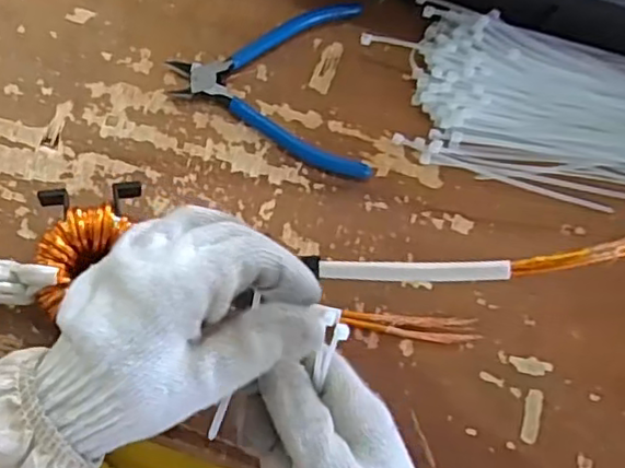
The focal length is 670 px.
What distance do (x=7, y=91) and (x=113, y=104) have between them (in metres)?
0.076

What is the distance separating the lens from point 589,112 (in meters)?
0.515

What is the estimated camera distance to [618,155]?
51.8 centimetres

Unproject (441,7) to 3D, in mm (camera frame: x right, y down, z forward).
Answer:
(81, -156, 513)

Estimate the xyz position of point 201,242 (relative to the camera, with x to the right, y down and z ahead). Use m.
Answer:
(-0.052, 0.004, 0.304)

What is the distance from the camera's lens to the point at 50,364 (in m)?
0.279

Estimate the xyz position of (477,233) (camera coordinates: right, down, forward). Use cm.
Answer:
(10.0, 0.1, 48.3)

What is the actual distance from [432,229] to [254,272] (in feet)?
0.680

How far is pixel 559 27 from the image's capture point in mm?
506

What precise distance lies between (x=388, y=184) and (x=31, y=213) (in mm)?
239

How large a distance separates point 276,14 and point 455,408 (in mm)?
295

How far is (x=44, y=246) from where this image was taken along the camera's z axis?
0.368m

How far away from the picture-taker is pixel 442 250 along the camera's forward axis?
471 millimetres

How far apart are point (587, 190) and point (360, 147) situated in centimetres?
15.2

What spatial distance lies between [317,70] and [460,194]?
129 millimetres

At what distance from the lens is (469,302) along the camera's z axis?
46.5 cm

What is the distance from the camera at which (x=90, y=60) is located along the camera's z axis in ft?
1.511

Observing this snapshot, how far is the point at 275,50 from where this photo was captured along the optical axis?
49.4 cm
